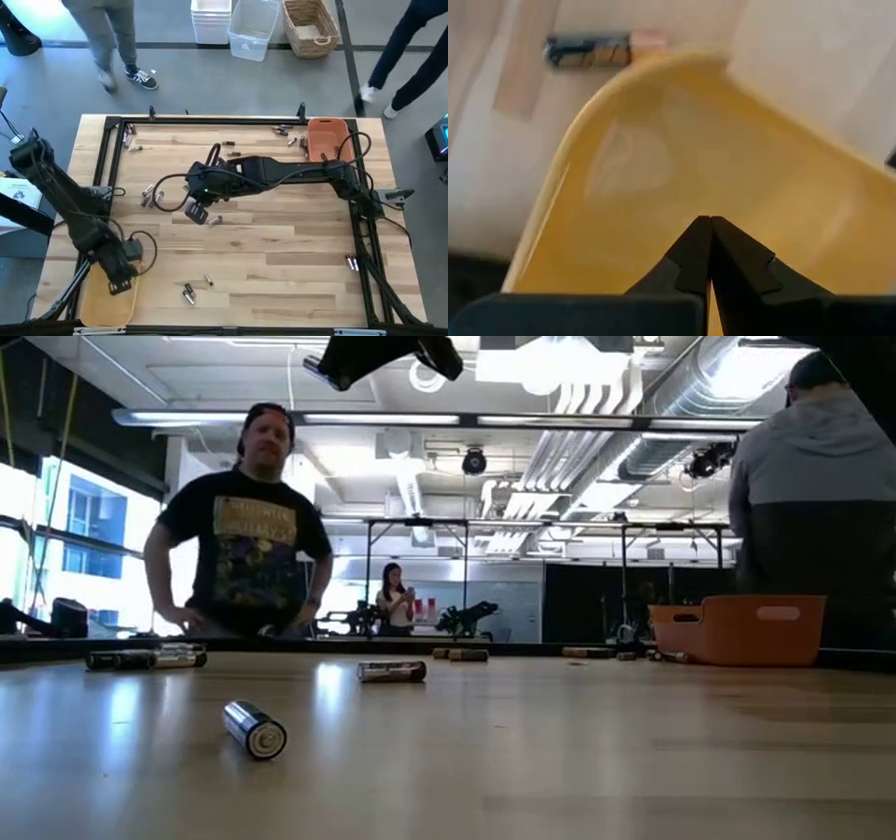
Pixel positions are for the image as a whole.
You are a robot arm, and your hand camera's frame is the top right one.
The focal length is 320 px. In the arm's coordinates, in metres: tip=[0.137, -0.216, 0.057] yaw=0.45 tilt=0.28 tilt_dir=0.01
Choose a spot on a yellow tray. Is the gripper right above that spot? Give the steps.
Yellow tray: pixel (662, 166)
Going straight down, the gripper lands at: (670, 155)
Gap right in the picture: about -0.005 m
Gap up in the picture: about -0.006 m
Picture right, in the arm's axes = (cos(yaw), sin(yaw)) = (cos(0.45), sin(0.45)) = (0.900, 0.435)
Picture up, in the arm's axes = (-sin(yaw), cos(yaw)) = (-0.435, 0.900)
Move = gap right * picture right + gap up * picture up = -0.005 * (0.900, 0.435) + (-0.006) * (-0.435, 0.900) = (-0.002, -0.008) m
Target = tip + move = (0.137, -0.216) + (-0.002, -0.008) = (0.135, -0.224) m
Length of the move = sqrt((-0.002)^2 + (-0.008)^2) = 0.008 m
Lined up (within 0.02 m)? 0.008 < 0.02, so yes
